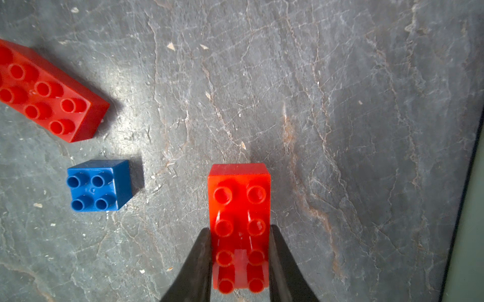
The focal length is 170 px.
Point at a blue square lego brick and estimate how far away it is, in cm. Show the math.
Pixel: (98, 179)
Endpoints: (98, 160), (100, 210)
Size in pixels = √((100 − 98)² + (210 − 160)²) = 50 px
Real size ≈ 3.5 cm
Depth = focal length × real size / size in pixels = 170 × 3.5 / 50 = 11.9 cm
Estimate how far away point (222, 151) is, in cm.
14.2
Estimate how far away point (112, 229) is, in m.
0.15
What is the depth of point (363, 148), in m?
0.15
